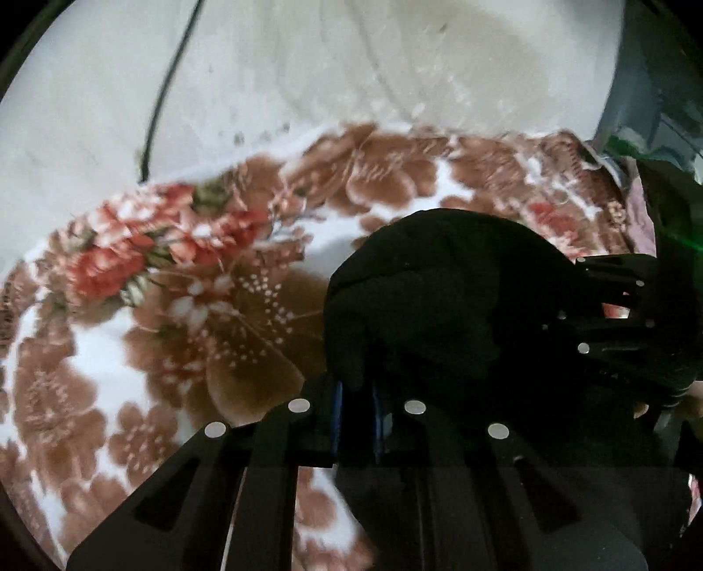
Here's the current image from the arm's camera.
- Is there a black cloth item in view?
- Yes, a black cloth item lies on the patterned fabric.
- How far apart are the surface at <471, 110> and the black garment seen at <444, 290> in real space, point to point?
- About 471 mm, straight-line.
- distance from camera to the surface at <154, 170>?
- Depth: 254 mm.
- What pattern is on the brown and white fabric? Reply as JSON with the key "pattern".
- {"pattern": "floral"}
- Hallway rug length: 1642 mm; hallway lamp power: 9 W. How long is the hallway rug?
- 1642 mm long
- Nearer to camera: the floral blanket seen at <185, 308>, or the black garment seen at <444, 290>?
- The black garment is in front.
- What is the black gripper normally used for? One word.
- Grasping
